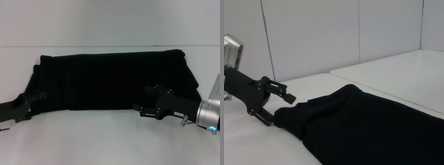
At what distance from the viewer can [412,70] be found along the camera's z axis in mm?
777

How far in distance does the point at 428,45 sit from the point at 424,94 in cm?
63.4

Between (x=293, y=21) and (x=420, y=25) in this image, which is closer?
(x=293, y=21)

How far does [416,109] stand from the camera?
46.6cm

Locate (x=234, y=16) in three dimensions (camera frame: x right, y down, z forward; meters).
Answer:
(-0.300, -0.198, 0.640)

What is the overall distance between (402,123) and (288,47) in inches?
19.51

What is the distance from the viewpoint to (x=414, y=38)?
3.618ft

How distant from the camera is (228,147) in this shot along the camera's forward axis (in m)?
0.38

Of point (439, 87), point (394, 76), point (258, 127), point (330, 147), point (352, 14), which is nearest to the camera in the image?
point (330, 147)

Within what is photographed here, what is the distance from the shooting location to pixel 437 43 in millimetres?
1050

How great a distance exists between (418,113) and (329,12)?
525 millimetres

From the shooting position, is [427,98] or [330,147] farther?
[427,98]

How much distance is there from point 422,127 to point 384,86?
25.0cm

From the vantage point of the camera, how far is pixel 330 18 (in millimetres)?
811

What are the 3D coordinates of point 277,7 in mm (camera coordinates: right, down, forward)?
(-185, -247, 699)

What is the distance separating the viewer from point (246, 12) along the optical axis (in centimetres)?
65.5

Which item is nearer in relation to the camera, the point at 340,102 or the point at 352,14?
the point at 340,102

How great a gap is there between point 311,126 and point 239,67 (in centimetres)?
39.5

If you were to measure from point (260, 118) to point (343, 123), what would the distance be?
17.8 centimetres

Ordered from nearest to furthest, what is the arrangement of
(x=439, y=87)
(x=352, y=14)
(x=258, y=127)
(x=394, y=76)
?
1. (x=258, y=127)
2. (x=439, y=87)
3. (x=394, y=76)
4. (x=352, y=14)

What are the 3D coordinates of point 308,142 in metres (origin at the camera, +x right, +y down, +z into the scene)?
(-0.044, 0.105, 0.368)

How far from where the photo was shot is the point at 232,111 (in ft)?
1.75

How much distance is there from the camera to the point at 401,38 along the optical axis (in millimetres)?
1052
